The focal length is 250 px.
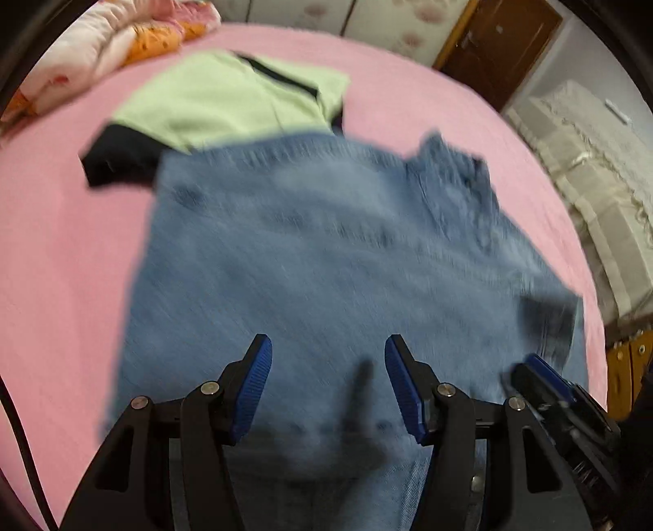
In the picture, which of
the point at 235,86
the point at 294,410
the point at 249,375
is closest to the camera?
the point at 249,375

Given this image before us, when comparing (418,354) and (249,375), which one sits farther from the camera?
(418,354)

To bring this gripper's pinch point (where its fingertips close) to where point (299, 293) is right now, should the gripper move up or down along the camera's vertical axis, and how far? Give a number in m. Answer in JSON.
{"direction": "up", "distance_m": 0.025}

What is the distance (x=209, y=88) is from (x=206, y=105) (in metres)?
0.044

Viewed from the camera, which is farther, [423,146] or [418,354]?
[423,146]

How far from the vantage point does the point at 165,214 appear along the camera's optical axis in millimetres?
157

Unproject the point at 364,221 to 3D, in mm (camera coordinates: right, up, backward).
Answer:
(33, 47, -206)

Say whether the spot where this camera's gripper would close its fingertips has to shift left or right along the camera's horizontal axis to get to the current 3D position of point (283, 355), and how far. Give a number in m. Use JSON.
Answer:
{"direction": "left", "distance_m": 0.025}

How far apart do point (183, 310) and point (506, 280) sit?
0.330 m

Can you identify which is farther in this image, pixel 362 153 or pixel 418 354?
pixel 362 153

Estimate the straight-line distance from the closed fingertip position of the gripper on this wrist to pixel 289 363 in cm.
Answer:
3.0

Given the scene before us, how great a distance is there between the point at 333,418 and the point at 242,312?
0.087 meters

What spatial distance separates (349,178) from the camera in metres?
0.211

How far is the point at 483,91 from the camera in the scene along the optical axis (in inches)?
47.09

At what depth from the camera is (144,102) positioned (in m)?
0.166

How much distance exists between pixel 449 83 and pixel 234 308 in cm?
114.1

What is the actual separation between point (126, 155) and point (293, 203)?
16.0 centimetres

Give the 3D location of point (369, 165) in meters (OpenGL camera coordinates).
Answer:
(0.044, 0.111, -0.227)

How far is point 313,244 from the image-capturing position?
18.2 centimetres

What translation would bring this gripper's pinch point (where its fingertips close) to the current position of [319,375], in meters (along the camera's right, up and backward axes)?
(-0.003, -0.025, -0.016)

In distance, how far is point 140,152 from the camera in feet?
0.502

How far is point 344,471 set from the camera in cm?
12.5

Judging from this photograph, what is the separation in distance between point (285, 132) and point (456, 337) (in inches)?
9.36

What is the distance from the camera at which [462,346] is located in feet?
0.625

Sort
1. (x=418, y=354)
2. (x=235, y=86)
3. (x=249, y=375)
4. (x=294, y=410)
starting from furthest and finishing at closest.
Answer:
1. (x=235, y=86)
2. (x=418, y=354)
3. (x=294, y=410)
4. (x=249, y=375)

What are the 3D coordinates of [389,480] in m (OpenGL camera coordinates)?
(0.047, -0.144, -0.131)

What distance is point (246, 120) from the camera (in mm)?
200
